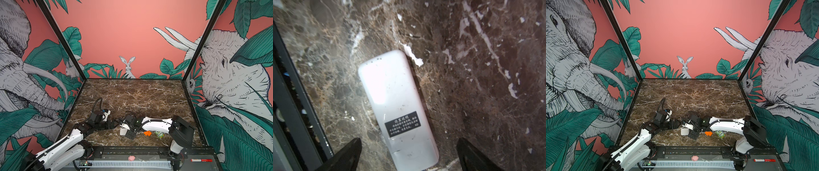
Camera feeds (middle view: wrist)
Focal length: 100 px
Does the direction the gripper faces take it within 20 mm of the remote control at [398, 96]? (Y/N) N
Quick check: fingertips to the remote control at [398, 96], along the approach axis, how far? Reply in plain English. Looking down the gripper's axis, the fingertips are behind the remote control at [398, 96] by 0.026 m.
